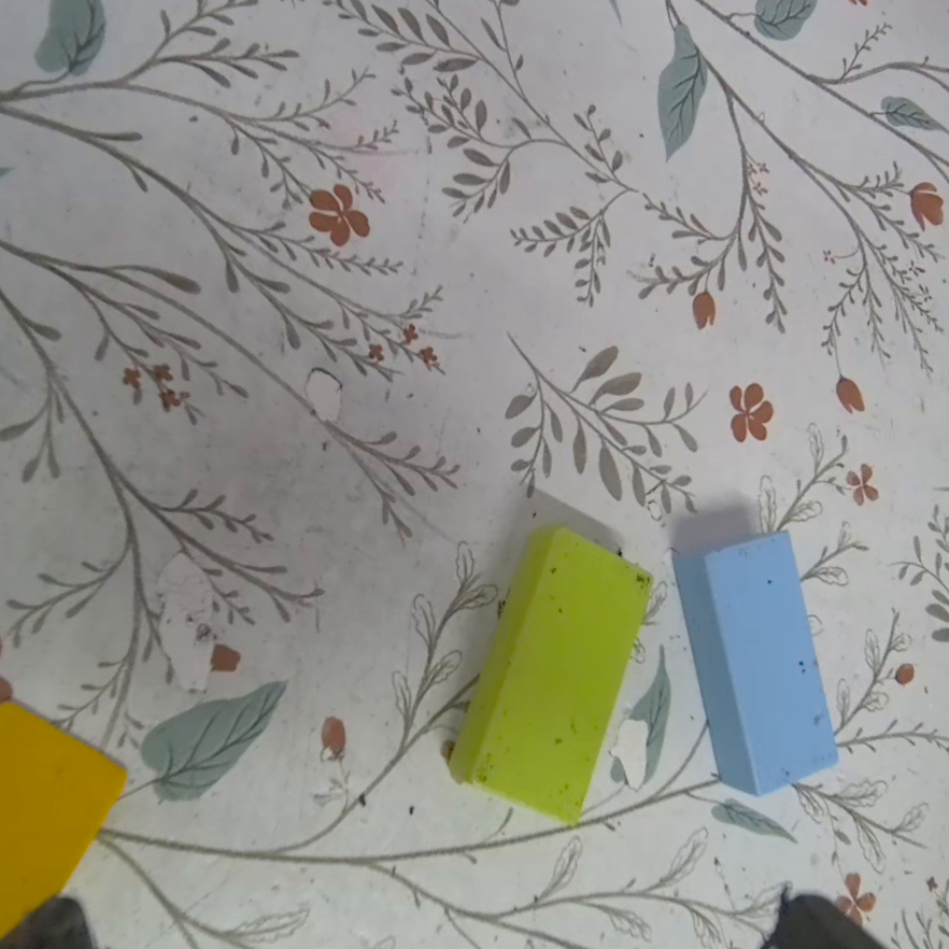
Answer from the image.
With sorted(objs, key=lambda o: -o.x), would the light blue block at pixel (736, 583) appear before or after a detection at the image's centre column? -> Before
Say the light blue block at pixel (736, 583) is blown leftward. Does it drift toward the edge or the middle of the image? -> The middle
